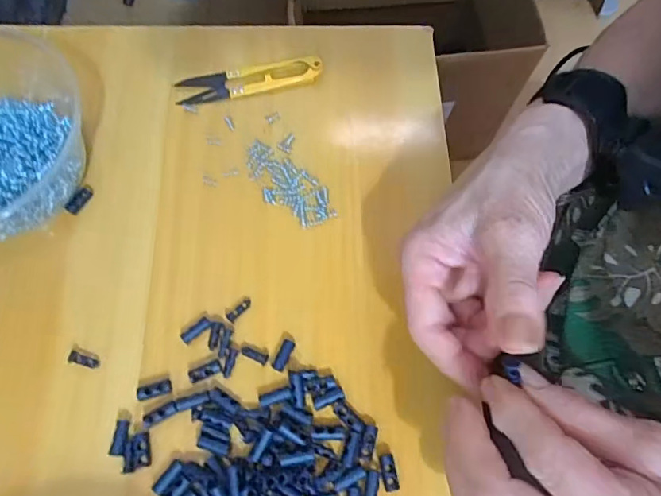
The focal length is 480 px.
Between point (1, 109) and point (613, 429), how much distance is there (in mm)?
394

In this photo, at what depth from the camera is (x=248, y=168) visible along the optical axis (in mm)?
332

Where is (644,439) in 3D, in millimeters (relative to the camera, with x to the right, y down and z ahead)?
(122, 75, 189)

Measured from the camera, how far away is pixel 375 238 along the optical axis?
31.3 cm

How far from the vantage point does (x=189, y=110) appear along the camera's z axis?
13.70 inches

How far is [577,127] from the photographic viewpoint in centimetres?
26.5

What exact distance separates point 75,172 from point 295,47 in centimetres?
18.0

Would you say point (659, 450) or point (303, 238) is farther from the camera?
point (303, 238)

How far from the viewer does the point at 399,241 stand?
0.311 m

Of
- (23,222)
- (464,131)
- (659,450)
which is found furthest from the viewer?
(464,131)

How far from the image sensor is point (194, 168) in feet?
1.096

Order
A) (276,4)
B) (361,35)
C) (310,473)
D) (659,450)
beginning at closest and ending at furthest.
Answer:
(659,450)
(310,473)
(361,35)
(276,4)

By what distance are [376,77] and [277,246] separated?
0.152m

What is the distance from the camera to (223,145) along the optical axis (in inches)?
13.31

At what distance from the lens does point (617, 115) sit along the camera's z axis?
0.872ft

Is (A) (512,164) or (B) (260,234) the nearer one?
(A) (512,164)

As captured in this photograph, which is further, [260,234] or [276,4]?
[276,4]

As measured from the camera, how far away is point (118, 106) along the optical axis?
369mm

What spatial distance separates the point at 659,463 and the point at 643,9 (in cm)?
26.0

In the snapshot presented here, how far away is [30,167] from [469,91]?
2.021 feet

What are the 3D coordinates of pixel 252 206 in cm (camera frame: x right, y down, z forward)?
(-5.2, -2.8, 32.1)

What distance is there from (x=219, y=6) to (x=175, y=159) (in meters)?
0.957

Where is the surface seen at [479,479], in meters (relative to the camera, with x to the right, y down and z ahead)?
(0.057, 0.089, 0.186)
